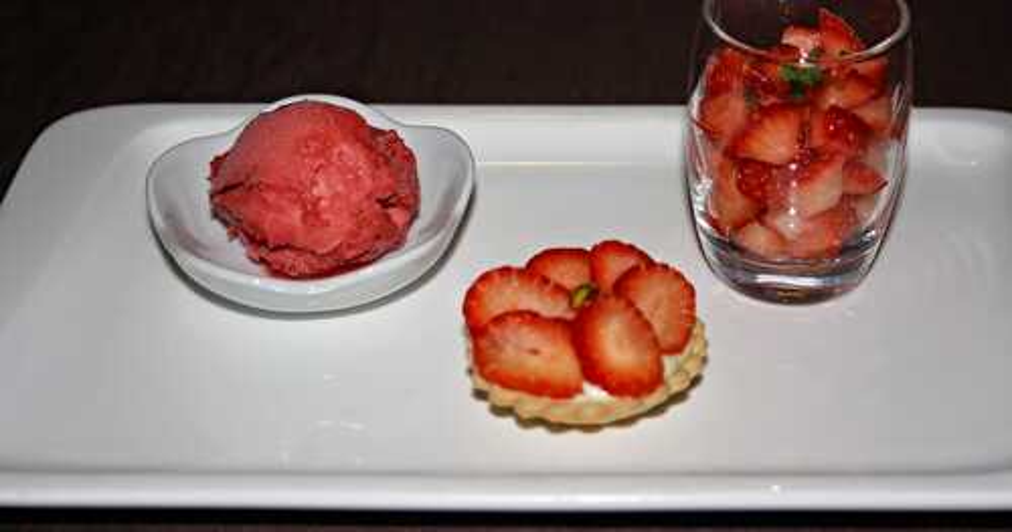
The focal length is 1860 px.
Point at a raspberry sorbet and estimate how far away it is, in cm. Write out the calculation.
Pixel: (314, 189)
Endpoints: (211, 185), (417, 195)
Span in pixels = sqrt((417 - 211)^2 + (195 - 185)^2) = 206 px
Actual span: about 6.0 cm
Distance from the camera = focal length * actual span / span in pixels = 1860 * 6.0 / 206 = 54.2 cm
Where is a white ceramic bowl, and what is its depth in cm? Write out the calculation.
Pixel: (310, 294)
Endpoints: (160, 233), (464, 209)
Span in pixels = sqrt((464 - 160)^2 + (233 - 209)^2) = 305 px
Actual span: about 8.9 cm
Distance from the camera = focal length * actual span / span in pixels = 1860 * 8.9 / 305 = 54.3 cm
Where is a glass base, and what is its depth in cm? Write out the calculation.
Pixel: (788, 274)
Endpoints: (711, 268), (863, 276)
Span in pixels = sqrt((863 - 711)^2 + (276 - 268)^2) = 152 px
Actual span: about 4.4 cm
Distance from the camera = focal length * actual span / span in pixels = 1860 * 4.4 / 152 = 53.8 cm
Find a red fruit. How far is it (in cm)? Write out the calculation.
Pixel: (529, 355)
Endpoints: (474, 334), (581, 375)
Span in pixels = sqrt((581 - 474)^2 + (375 - 334)^2) = 115 px
Actual span: about 3.0 cm
Distance from the camera = focal length * actual span / span in pixels = 1860 * 3.0 / 115 = 48.5 cm
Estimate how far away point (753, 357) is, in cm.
52.0
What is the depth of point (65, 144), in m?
0.60
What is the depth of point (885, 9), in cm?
54.1
